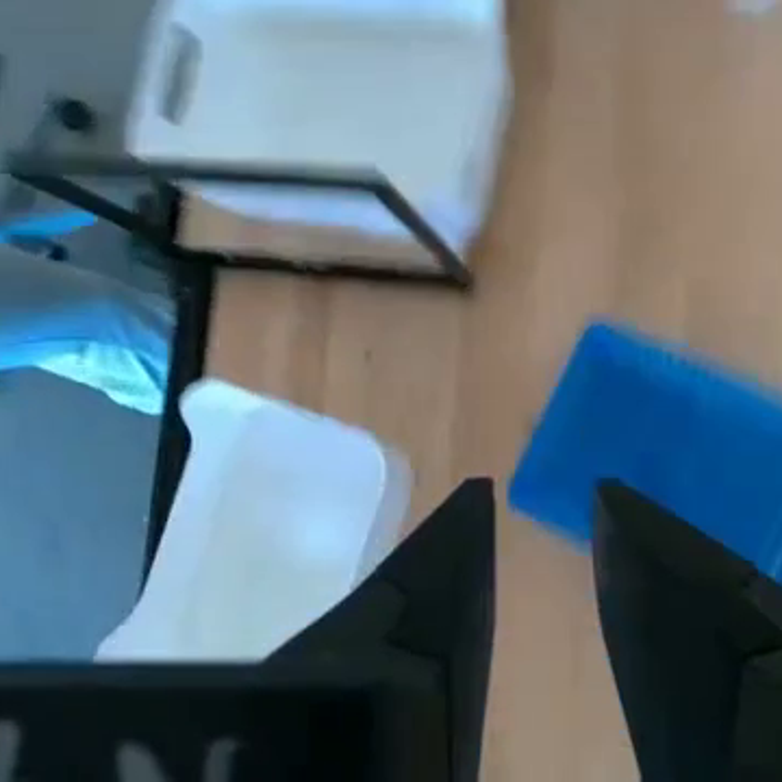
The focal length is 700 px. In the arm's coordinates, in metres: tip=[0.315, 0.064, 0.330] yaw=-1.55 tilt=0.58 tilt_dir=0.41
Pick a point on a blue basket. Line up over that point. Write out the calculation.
Blue basket: pixel (728, 452)
Going straight down, the gripper lands at: (628, 509)
Gap right in the picture ≈ 0.061 m
Gap up in the picture ≈ 0.034 m
Picture right, in the arm's axes = (cos(yaw), sin(yaw)) = (cos(-1.55), sin(-1.55)) = (0.021, -1.000)
Picture up, in the arm's axes = (-sin(yaw), cos(yaw)) = (1.000, 0.021)
Move = gap right × picture right + gap up × picture up = 0.061 × (0.021, -1.000) + 0.034 × (1.000, 0.021) = (0.035, -0.060) m
Goal = tip + move = (0.315, 0.064) + (0.035, -0.060) = (0.350, 0.004) m
Length of the move = √(0.035² + (-0.060)²) = 0.069 m
Lined up before the move (within 0.02 m)? 0.069 ≥ 0.02, so no
